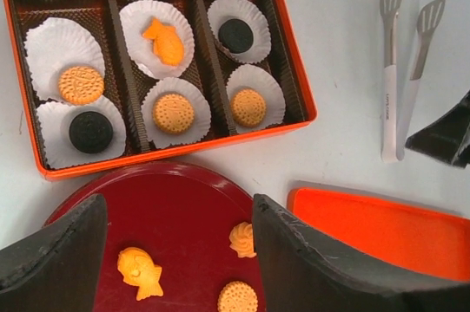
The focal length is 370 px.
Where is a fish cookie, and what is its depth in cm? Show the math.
Position in the image: (164, 41)
Opposite edges: (151, 20), (178, 63)
Apparent size = sqrt((178 - 151)^2 + (63 - 20)^2) = 51 px
Actual size: about 6.2 cm
Depth = focal length * actual size / apparent size = 370 * 6.2 / 51 = 45.0 cm
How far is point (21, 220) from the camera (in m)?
0.379
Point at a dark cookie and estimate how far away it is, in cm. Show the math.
Position in the image: (91, 132)
Opposite edges: (69, 132), (113, 132)
Apparent size = 113 - 69 = 44 px
Actual size: about 4.7 cm
Depth = focal length * actual size / apparent size = 370 * 4.7 / 44 = 39.5 cm
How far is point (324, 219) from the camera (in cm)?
49.0
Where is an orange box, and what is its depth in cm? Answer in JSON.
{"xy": [177, 147], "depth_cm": 38.5}
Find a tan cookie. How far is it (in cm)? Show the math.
Position in the image: (81, 84)
Opposite edges: (57, 84), (103, 84)
Apparent size = 103 - 57 = 46 px
Actual size: about 4.8 cm
Depth = focal length * actual size / apparent size = 370 * 4.8 / 46 = 38.6 cm
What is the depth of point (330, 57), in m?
0.540
